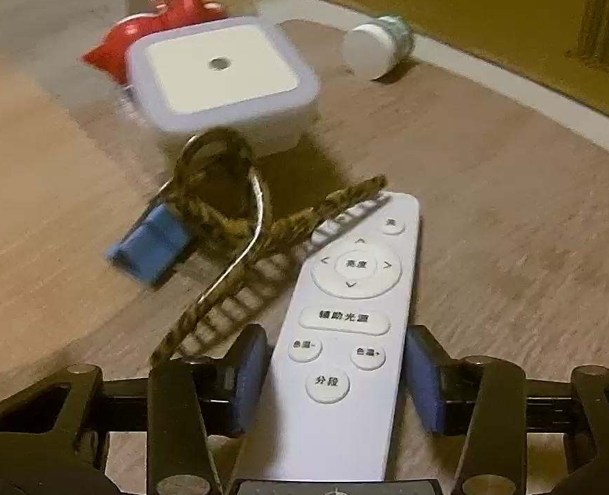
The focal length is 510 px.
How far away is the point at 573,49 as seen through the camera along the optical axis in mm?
244

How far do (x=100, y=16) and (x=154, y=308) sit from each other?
0.29 meters

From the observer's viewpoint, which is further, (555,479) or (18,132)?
(18,132)

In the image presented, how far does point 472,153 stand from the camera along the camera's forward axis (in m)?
0.23

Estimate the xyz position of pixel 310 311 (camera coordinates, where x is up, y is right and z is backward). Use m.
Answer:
(-0.018, 0.002, -0.150)

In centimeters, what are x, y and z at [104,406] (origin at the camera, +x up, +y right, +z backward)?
(-3.0, -3.7, -8.9)

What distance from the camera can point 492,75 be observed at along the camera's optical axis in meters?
0.28

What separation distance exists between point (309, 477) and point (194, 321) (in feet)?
0.23

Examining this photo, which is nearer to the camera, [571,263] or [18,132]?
[571,263]

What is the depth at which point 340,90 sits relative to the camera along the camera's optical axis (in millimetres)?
273

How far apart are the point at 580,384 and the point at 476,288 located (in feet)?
0.34

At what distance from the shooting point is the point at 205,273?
0.19 metres

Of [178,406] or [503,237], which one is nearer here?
[178,406]

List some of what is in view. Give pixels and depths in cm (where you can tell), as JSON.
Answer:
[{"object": "red toy", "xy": [141, 34]}, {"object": "white remote control", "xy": [348, 337], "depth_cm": 14.3}, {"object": "leopard-print hair clip", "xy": [238, 233], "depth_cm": 16.9}, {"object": "white square night light", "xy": [221, 83], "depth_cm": 17.8}, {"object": "small white-capped bottle", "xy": [375, 44], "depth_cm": 26.5}]

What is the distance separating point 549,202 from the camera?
0.21 meters

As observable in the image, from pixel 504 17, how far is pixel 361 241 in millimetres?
181

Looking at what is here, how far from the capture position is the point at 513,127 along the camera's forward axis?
0.813 feet

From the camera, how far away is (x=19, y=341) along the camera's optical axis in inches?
6.81
